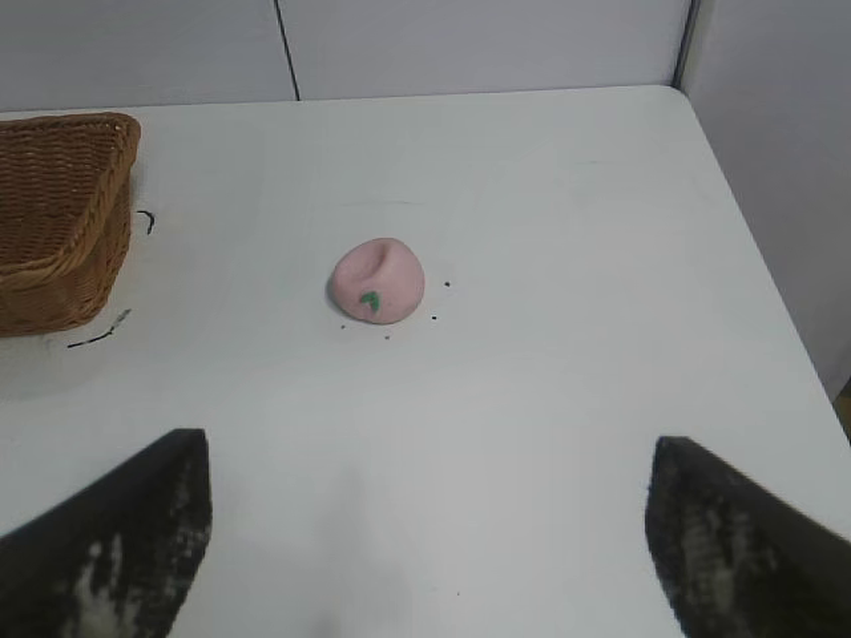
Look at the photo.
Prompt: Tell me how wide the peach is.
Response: The real width of the peach is roughly 6.4cm.

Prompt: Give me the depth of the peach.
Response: The distance from the camera to the peach is 46.1cm.

